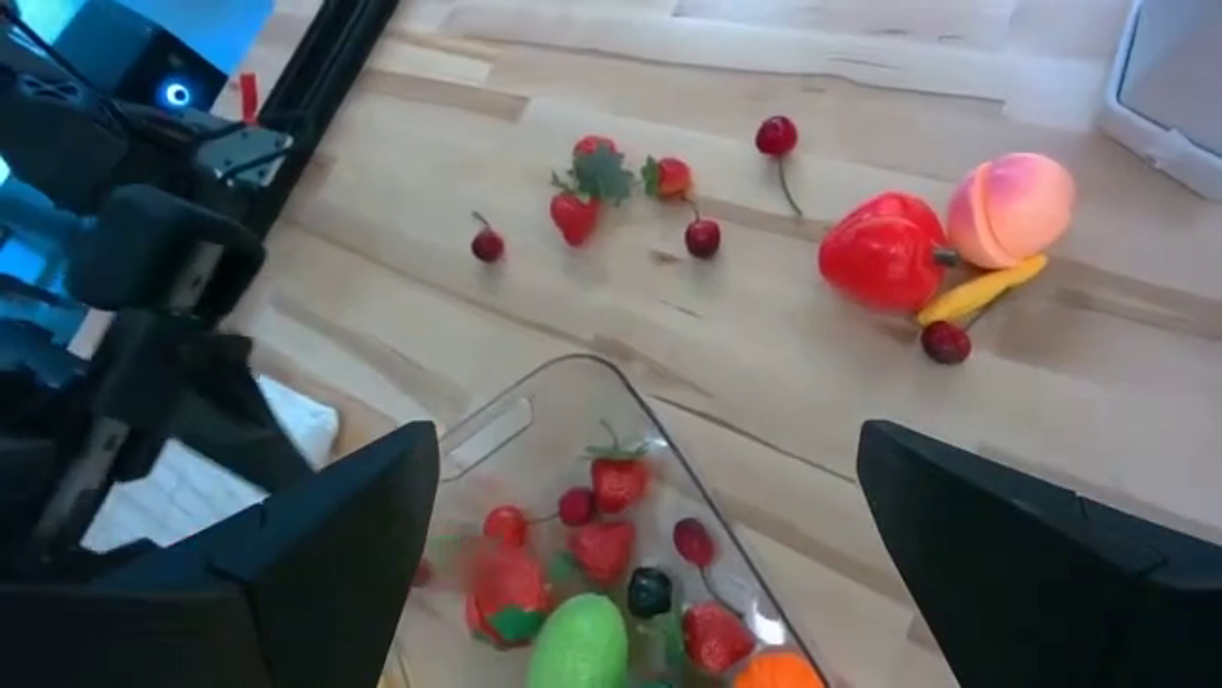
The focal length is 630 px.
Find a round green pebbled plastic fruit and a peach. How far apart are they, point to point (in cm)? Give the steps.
Round green pebbled plastic fruit: at (579, 660), depth: about 29.6 cm
Peach: at (1012, 201), depth: about 29.3 cm
Gap across the image: about 30.1 cm
Depth gap = 29.6 - 29.3 = 0.3 cm
Total distance = sqrt(gap across the image^2 + depth gap^2) = sqrt(30.1^2 + 0.3^2) = 30.1 cm
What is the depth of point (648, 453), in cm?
36.4
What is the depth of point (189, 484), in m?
0.453
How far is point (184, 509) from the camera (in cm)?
45.1
